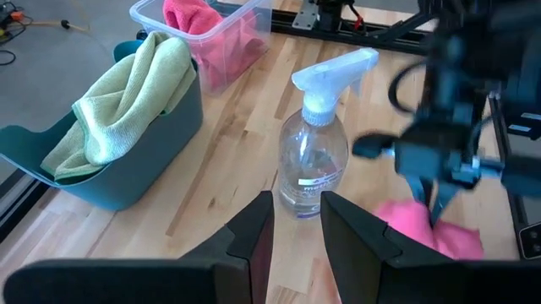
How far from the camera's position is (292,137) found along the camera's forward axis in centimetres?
29.5

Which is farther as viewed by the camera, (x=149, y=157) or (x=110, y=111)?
(x=149, y=157)

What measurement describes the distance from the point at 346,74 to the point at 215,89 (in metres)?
0.38

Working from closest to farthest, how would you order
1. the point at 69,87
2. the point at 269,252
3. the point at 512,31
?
the point at 269,252
the point at 512,31
the point at 69,87

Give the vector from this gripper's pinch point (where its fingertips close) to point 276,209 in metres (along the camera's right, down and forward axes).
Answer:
(-0.004, 0.066, 0.319)

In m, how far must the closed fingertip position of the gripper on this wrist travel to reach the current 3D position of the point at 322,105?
0.16

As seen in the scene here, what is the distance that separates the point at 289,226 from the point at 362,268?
13.91 inches

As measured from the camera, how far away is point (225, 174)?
0.47 metres

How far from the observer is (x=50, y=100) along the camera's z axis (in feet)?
5.88

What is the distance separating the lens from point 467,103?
0.25 metres

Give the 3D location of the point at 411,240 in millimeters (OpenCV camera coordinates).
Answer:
(33, 21, 66)

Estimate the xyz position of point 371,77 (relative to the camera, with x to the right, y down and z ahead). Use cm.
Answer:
(21.6, -16.9, 59.7)

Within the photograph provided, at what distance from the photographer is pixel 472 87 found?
243mm

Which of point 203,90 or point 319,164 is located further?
point 203,90

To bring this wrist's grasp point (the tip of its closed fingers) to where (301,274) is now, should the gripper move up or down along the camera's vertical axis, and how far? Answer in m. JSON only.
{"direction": "down", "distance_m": 0.145}

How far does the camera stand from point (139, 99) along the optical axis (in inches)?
13.03

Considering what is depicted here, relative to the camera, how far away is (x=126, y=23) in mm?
2296

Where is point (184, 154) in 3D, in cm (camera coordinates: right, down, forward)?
(-15.8, 0.1, 49.0)

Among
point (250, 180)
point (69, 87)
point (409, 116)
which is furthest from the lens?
point (69, 87)

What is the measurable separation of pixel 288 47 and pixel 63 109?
1.76m

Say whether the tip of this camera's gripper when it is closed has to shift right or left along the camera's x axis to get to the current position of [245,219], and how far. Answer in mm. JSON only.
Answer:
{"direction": "left", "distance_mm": 18}

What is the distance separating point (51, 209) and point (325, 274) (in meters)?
0.44

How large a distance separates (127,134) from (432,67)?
33.6 centimetres

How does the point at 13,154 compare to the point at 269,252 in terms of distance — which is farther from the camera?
the point at 13,154

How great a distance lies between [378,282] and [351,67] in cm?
20.7

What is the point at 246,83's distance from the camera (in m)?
0.59

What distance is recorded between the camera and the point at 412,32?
2.159 ft
